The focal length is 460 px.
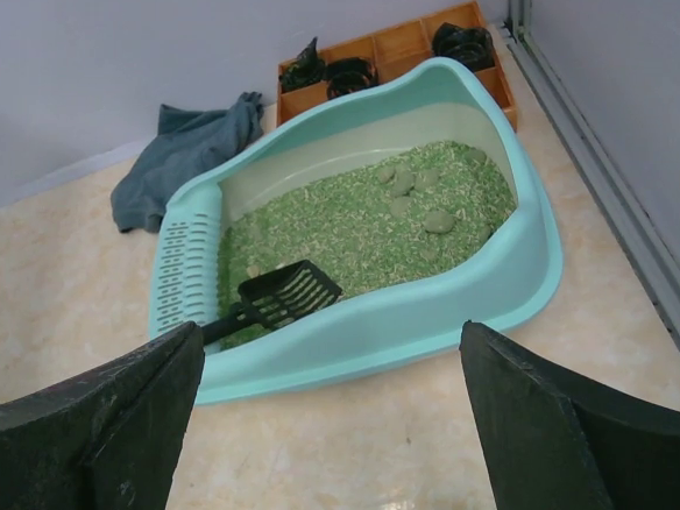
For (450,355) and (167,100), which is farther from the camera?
(167,100)

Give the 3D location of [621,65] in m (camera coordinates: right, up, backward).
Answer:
(0.316, 0.212, -0.508)

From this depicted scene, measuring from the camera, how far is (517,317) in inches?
16.32

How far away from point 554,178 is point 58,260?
81.8 centimetres

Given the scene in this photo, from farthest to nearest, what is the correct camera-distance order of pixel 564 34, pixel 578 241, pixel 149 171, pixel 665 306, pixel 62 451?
pixel 149 171
pixel 564 34
pixel 578 241
pixel 665 306
pixel 62 451

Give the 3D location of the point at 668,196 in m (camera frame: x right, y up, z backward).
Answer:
(0.354, 0.063, -0.482)

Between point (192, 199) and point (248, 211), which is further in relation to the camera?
point (248, 211)

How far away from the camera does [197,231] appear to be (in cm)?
59.0

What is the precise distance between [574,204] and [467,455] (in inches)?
12.81

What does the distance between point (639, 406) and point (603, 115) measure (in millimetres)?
608

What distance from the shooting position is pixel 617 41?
0.50 m

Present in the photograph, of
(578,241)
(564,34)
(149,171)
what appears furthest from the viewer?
(149,171)

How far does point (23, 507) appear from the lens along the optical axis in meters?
0.06

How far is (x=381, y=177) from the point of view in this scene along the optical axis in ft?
2.07

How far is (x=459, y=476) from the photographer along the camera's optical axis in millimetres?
444

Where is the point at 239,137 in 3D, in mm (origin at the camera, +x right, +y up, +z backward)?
(-169, 196, -773)

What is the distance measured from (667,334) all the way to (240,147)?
2.128ft

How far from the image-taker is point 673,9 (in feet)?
1.32

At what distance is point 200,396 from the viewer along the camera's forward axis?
0.46 meters

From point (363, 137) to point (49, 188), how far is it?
706mm

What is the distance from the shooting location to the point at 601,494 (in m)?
0.07

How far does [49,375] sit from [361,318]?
0.55 meters

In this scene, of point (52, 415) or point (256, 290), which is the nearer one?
point (52, 415)
